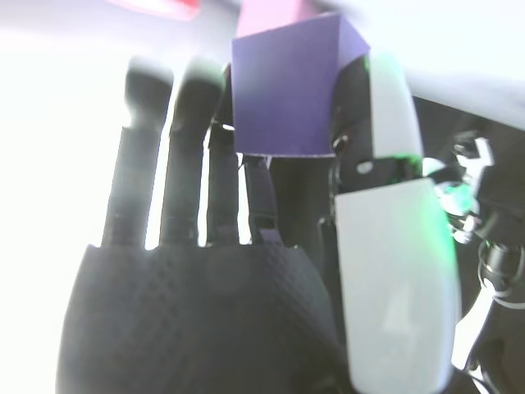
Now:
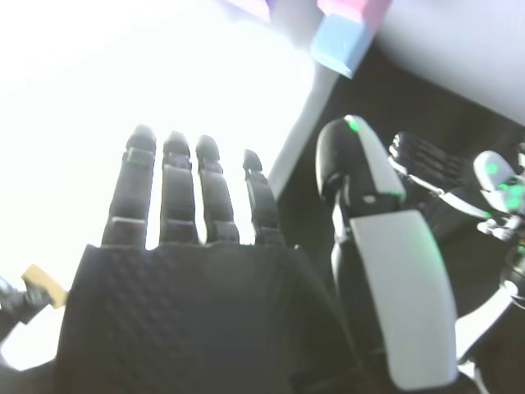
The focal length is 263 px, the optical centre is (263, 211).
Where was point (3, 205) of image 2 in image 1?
out of view
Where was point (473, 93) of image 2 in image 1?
[426, 93]
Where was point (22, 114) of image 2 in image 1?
out of view
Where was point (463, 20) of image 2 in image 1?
[402, 37]
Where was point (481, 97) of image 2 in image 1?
[434, 95]
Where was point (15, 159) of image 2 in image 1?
out of view
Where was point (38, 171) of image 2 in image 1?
out of view
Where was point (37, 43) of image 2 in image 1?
out of view
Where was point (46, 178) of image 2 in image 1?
out of view
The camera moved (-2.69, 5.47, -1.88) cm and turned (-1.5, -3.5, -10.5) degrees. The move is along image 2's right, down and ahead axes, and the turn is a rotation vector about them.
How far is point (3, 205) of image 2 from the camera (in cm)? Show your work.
Match in image 1: out of view, so can't triangulate
Estimated depth ≈ 33.5 cm
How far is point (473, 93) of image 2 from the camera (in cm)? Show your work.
Match in image 1: (426, 93)
Lens distortion: too large to triangulate
Estimated depth ≈ 52.4 cm
